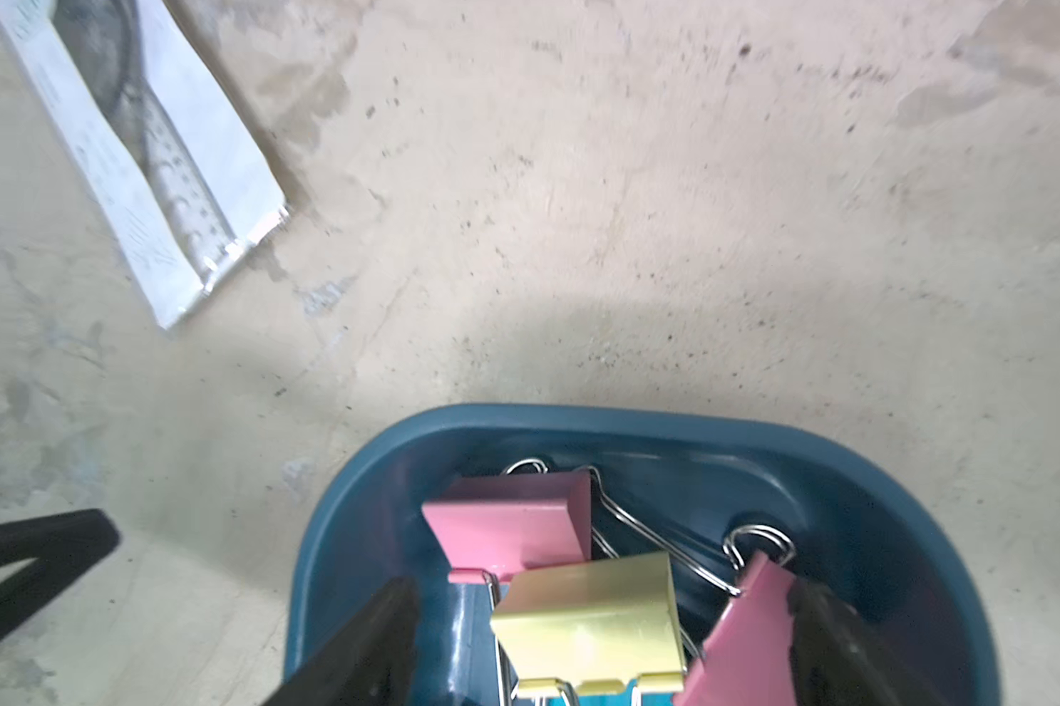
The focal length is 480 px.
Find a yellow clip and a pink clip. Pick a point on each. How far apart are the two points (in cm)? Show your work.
Yellow clip: at (584, 623), depth ≈ 13.8 cm
Pink clip: at (507, 525), depth ≈ 15.1 cm
Difference across the image ≈ 3.3 cm
Depth difference = 15.1 - 13.8 = 1.3 cm
Straight-line distance = sqrt(difference across the image^2 + depth difference^2) = sqrt(3.3^2 + 1.3^2) = 3.5 cm
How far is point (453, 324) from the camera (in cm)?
19.7
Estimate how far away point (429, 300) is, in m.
0.199
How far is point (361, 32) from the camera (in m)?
0.216
